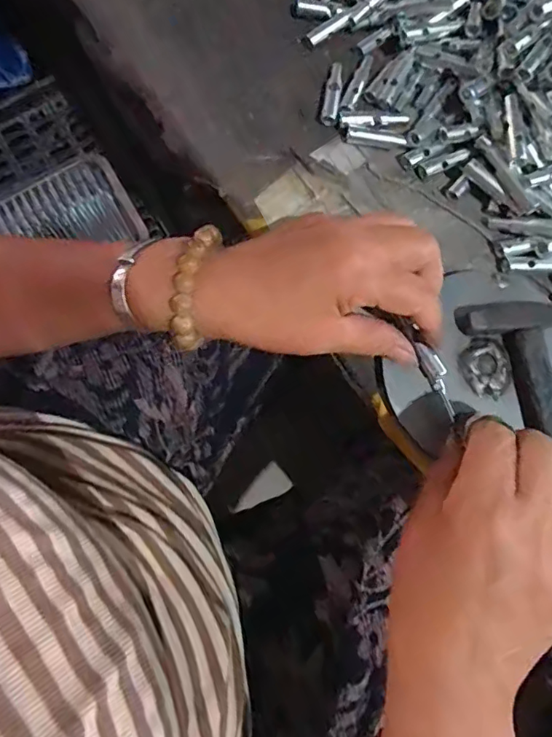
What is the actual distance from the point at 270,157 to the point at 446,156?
4.88 inches

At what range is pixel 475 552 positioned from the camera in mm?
233

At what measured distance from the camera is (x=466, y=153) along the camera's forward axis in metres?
0.35

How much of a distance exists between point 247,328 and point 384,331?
3.16 inches

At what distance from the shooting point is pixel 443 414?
0.32 metres

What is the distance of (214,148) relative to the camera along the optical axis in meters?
0.36

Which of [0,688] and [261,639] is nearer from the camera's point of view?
[0,688]

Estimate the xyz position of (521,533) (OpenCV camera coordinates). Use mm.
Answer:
(108, 71, 233)

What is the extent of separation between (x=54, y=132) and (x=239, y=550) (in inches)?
25.18

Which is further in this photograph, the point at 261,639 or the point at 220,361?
the point at 220,361

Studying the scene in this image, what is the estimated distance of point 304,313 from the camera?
0.911 ft

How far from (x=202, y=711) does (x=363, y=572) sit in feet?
0.43

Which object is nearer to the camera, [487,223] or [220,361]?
[487,223]

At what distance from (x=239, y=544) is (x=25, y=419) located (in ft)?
0.64

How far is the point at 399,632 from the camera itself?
258 millimetres

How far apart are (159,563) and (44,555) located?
0.341 feet

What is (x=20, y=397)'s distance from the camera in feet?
1.49

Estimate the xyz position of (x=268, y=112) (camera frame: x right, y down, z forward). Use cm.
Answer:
(-0.6, -18.8, 37.0)

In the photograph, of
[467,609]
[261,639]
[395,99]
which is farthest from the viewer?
[261,639]

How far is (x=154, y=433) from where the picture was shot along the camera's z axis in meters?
0.46

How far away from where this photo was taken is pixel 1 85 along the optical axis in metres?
0.86

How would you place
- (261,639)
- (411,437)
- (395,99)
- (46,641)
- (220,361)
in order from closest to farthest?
(46,641) < (411,437) < (395,99) < (261,639) < (220,361)

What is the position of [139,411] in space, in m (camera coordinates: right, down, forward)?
(-0.109, 0.032, 0.448)
